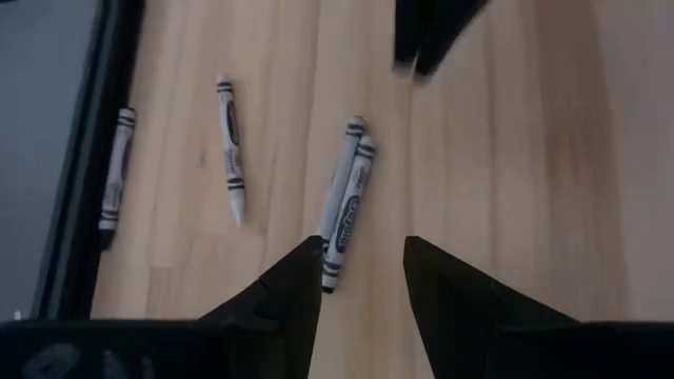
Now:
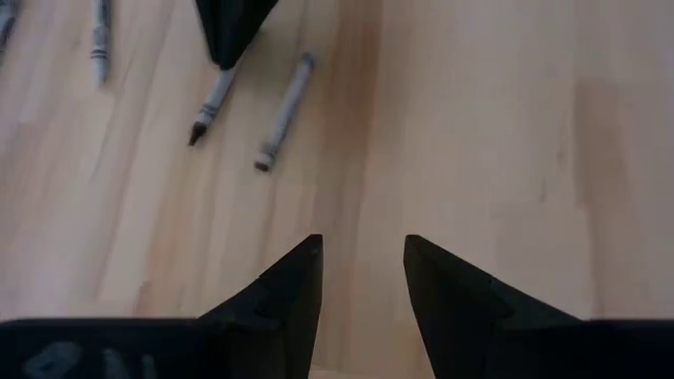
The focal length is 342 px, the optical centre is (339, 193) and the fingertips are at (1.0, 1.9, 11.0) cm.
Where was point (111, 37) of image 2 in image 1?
[243, 158]
